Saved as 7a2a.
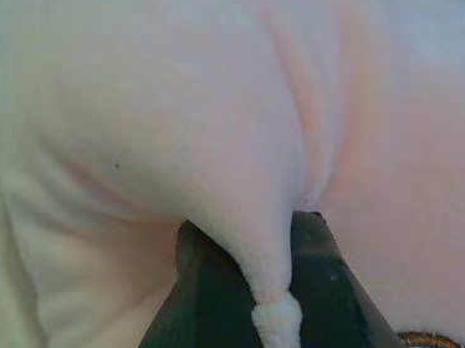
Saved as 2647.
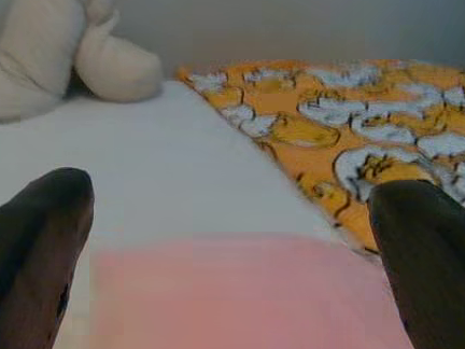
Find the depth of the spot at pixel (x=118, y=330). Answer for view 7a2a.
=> 116 millimeters
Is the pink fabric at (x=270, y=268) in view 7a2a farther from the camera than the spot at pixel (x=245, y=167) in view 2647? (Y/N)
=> N
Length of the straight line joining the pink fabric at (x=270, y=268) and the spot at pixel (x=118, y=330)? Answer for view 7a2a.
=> 61 millimeters
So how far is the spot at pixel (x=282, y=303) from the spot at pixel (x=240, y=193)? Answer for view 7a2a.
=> 17 millimeters
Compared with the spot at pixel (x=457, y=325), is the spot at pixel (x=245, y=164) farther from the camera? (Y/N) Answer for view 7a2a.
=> N
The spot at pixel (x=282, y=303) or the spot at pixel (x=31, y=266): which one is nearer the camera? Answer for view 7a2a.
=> The spot at pixel (x=282, y=303)
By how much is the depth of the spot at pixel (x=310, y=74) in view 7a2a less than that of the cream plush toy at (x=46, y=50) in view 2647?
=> 804 millimeters
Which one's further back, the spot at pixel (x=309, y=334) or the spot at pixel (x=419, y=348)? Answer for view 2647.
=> The spot at pixel (x=309, y=334)
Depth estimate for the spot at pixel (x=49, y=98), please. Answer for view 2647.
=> 962 millimeters
